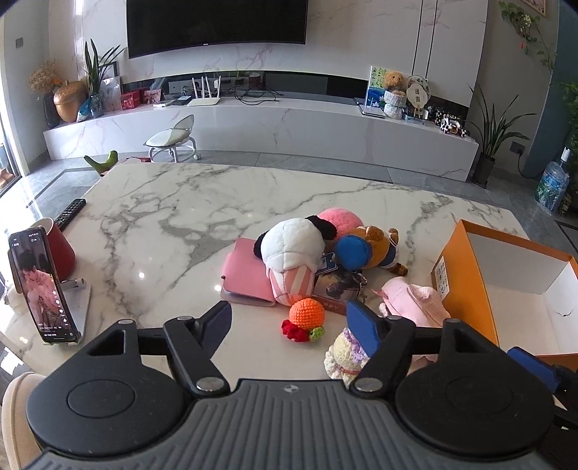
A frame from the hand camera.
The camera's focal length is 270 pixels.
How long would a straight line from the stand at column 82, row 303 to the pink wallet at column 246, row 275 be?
256 mm.
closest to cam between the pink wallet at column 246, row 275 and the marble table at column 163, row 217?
The pink wallet.
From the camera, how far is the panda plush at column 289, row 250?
316 mm.
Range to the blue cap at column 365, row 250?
310 mm.
